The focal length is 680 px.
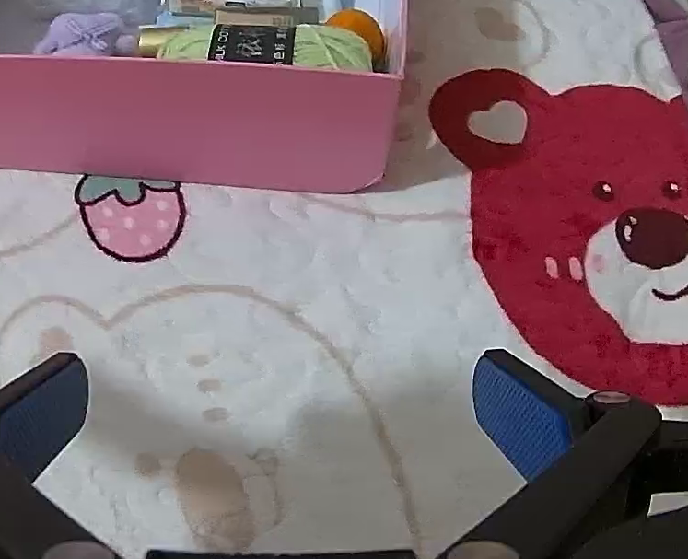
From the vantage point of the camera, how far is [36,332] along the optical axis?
335mm

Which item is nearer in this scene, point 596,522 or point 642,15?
point 596,522

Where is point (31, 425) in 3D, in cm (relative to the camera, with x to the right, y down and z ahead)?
(-5.0, 2.5, 10.1)

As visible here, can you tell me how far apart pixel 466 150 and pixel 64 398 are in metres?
0.314

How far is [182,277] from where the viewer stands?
1.161ft

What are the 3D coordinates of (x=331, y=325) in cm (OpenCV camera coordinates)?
(-0.6, 2.3, 34.6)

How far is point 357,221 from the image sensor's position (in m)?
0.371

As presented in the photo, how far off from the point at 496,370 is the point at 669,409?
251 mm

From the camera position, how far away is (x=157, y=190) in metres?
0.377

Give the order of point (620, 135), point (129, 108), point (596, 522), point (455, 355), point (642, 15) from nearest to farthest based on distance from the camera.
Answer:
point (596, 522), point (129, 108), point (455, 355), point (620, 135), point (642, 15)

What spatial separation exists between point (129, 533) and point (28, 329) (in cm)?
12.2

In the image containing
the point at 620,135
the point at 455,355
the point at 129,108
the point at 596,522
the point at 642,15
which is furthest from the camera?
the point at 642,15

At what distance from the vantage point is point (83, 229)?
36.3 cm

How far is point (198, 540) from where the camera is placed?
11.66 inches

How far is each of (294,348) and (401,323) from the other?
55mm

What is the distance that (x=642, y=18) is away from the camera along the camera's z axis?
1.428 ft

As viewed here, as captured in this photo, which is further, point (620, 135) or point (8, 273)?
point (620, 135)

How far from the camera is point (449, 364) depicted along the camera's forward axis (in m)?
0.339

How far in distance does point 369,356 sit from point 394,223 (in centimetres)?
7.6

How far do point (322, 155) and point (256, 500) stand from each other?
0.171 m

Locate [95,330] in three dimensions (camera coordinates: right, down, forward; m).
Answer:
(-0.127, 0.028, 0.338)

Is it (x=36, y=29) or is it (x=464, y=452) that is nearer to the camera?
(x=464, y=452)

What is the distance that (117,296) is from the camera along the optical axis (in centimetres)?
34.7
